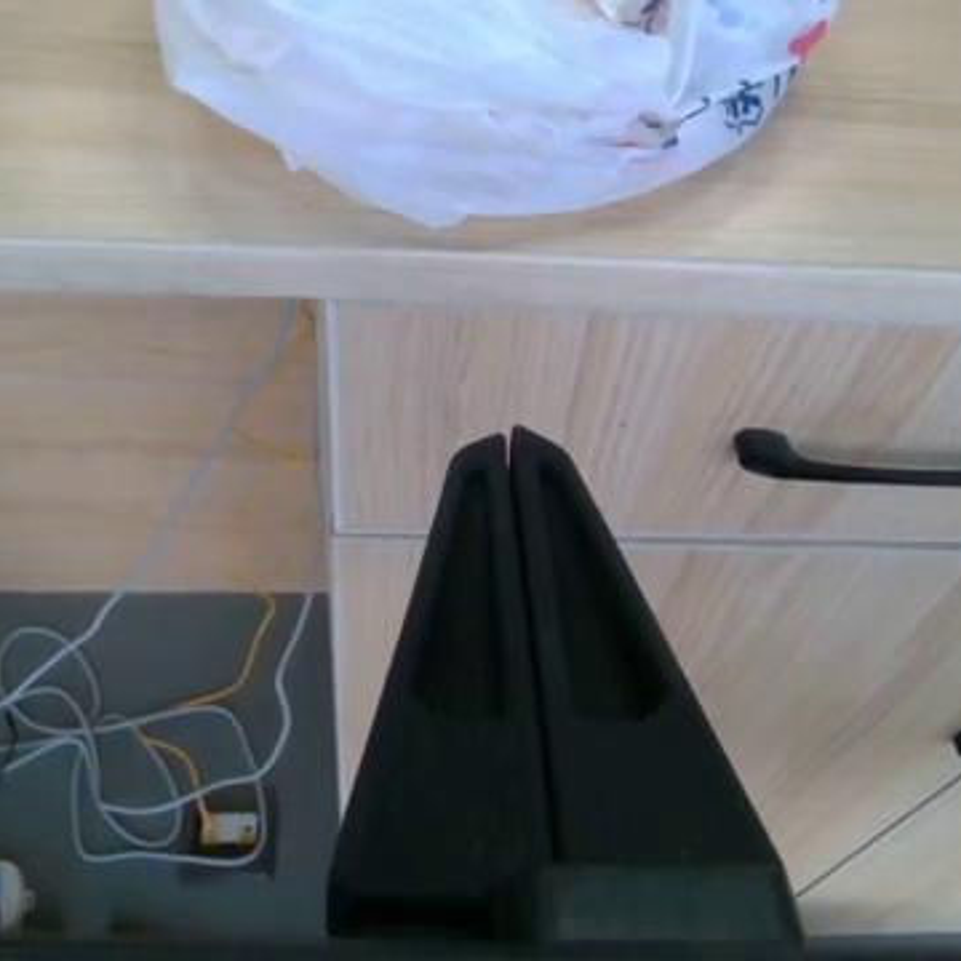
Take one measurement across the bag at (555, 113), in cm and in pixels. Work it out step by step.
Actual size ≈ 18.9 cm
Edge pixels: (217, 113), (770, 113)
Size in pixels = 770 − 217 = 553 px
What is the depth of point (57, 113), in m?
0.294
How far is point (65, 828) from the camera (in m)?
1.041
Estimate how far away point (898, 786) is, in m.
0.607
